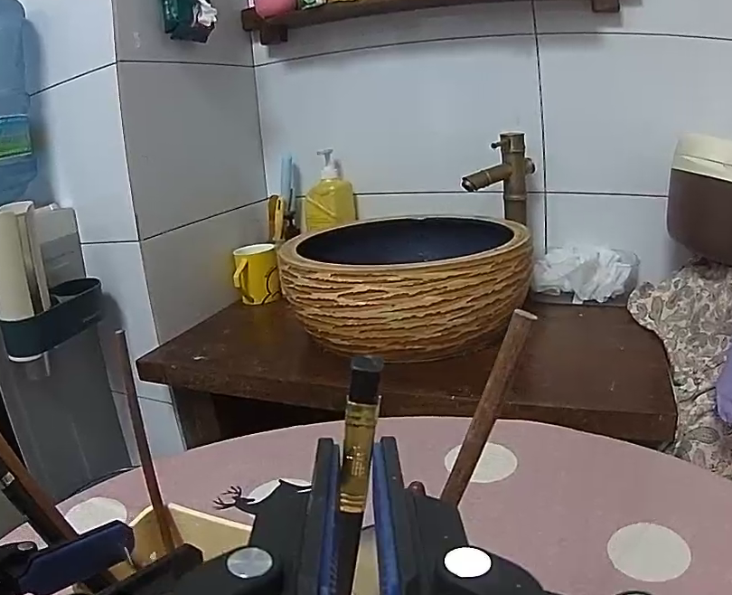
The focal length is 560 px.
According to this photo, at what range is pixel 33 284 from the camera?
2.355ft

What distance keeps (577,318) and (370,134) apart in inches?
21.01

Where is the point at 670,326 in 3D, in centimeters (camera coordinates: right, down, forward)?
(46.2, 4.2, 75.4)

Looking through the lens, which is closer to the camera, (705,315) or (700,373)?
(700,373)

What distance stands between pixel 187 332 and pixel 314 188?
0.371m

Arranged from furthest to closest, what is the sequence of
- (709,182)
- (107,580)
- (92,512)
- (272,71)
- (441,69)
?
1. (272,71)
2. (441,69)
3. (709,182)
4. (92,512)
5. (107,580)

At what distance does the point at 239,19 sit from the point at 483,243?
68.7 cm

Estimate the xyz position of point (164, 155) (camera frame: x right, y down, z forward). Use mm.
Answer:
(-344, -245, 890)

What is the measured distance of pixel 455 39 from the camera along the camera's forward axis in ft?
3.109

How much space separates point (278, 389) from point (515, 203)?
50.7 centimetres

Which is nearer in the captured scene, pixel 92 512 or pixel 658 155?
pixel 92 512

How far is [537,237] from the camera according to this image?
1008 mm

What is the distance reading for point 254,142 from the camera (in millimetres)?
1135

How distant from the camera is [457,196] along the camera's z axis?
3.420 ft

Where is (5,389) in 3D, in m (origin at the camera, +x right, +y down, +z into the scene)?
(-0.586, 0.146, 0.759)

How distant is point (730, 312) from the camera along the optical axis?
2.078ft

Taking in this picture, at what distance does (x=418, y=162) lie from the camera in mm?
1050

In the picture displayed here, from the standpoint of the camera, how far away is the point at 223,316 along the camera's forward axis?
1007 millimetres

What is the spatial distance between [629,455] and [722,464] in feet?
0.564

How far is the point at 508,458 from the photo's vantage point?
512 millimetres

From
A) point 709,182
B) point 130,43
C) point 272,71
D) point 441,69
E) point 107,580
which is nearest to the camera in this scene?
point 107,580

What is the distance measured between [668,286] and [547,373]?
30.8 cm

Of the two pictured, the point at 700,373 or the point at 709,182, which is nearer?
the point at 700,373
